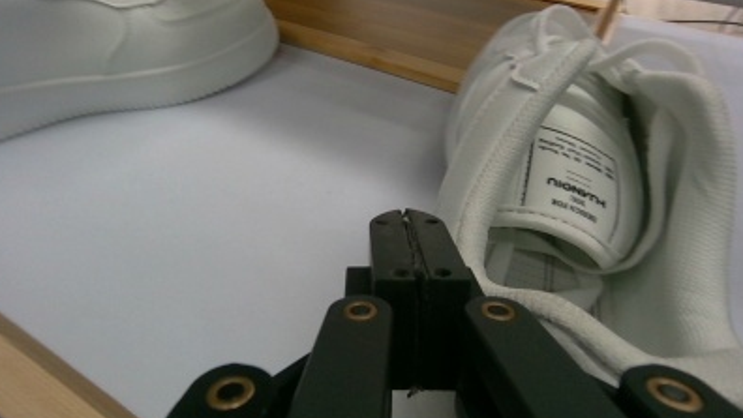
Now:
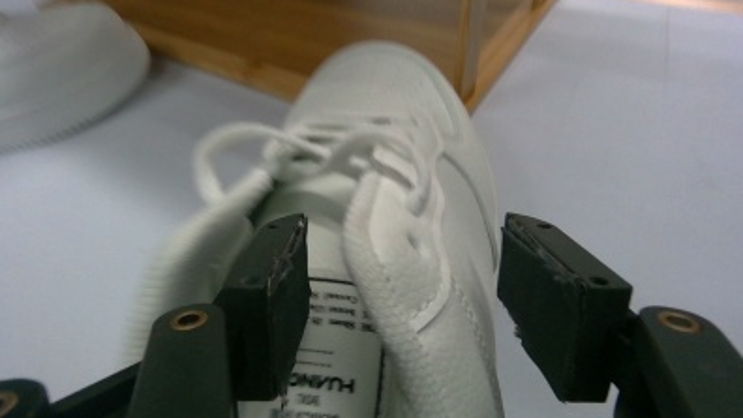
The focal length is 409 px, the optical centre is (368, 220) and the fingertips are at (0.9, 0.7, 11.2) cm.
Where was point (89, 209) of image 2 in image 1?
[257, 158]
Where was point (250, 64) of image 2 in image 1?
[372, 48]
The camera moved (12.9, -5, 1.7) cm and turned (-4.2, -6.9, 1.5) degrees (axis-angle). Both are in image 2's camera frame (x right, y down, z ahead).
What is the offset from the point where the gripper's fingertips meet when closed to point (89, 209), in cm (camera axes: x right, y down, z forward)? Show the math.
Same point in image 1: (257, 158)
Lens distortion: small
With the camera's turn undone = (257, 158) rotated by (4.2, 6.9, -1.5) degrees = (305, 131)
Shift in x = 305 - 89 = 216 px
Pixels from centre = 305 - 368 = -63 px
Depth = (focal length * move right - pixels from centre * move ahead) / shift = (409 * 12.9 - (-63) * 1.7) / 216 = (5276.1 - (-107.1)) / 216 = 5383.2 / 216 = 24.9 cm
Right of the camera ≈ -17.2 cm
Down from the camera ≈ -0.7 cm
From the fingertips = (right, down, depth) - fingertips = (-17.2, -0.7, 24.9) - (0.9, 0.7, 11.2) = (-18.1, -1.4, 13.7) cm
Would the fingertips close on that exact spot? no
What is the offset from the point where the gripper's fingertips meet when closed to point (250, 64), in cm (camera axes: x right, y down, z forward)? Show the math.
Same point in image 1: (372, 48)
Lens distortion: small
With the camera's turn undone = (372, 48) rotated by (4.2, 6.9, -1.5) degrees = (417, 9)
Shift in x = 417 - 250 = 167 px
Pixels from centre = 417 - 368 = 49 px
Depth = (focal length * move right - pixels from centre * move ahead) / shift = (409 * 12.9 - 49 * 1.7) / 167 = (5276.1 - 83.3) / 167 = 5192.8 / 167 = 31.1 cm
Right of the camera = (x - centre x) * depth / focal length = (250 - 368) * 31.1 / 409 = -9.0 cm
Down from the camera = (y - centre y) * depth / focal length = (64 - 220) * 31.1 / 409 = -11.9 cm
From the fingertips = (right, down, depth) - fingertips = (-9.0, -11.9, 31.1) - (0.9, 0.7, 11.2) = (-9.9, -12.6, 19.9) cm
Would the fingertips close on that exact spot? no
